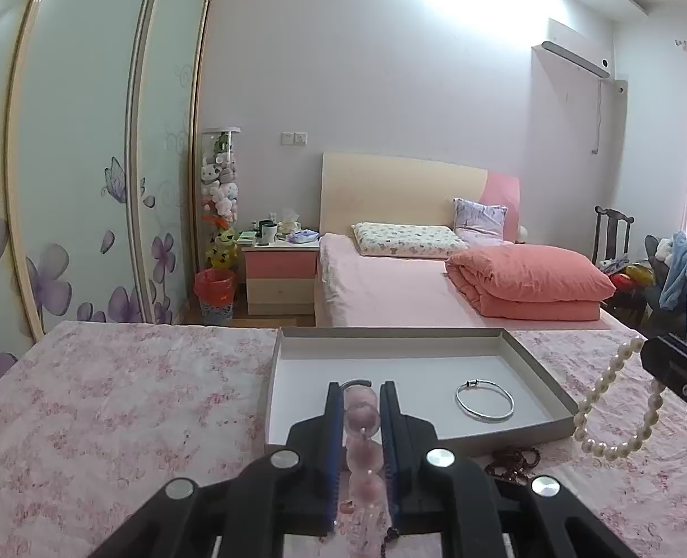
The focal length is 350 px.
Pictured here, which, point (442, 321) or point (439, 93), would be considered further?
point (439, 93)

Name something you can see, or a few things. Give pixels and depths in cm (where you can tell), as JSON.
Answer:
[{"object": "silver bangle", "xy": [485, 400]}, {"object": "white cloth", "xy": [100, 420], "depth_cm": 28.3}, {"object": "pale pink bead strand", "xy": [362, 448]}, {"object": "grey tray", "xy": [548, 386], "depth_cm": 35.4}]

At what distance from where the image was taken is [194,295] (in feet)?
7.59

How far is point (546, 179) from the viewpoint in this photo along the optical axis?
2441 millimetres

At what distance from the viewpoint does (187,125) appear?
194.3cm

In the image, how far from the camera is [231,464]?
0.869 feet

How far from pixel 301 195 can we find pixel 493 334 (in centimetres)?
202.6

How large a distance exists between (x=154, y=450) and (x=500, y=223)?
2527 mm

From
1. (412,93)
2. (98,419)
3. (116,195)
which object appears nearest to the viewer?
(98,419)

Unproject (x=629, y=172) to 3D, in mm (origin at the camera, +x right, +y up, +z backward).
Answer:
(2584, 1065, -2239)

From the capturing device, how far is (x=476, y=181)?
234.2 cm

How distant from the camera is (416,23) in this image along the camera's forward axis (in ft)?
6.44

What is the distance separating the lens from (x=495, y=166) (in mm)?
2375

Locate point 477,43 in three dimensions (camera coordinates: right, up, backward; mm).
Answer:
(982, 1838, -2036)

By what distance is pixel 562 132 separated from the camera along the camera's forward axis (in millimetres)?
2317

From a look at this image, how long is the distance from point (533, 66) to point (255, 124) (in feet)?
7.34

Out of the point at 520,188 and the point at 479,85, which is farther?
the point at 520,188

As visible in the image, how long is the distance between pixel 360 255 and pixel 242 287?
0.84m
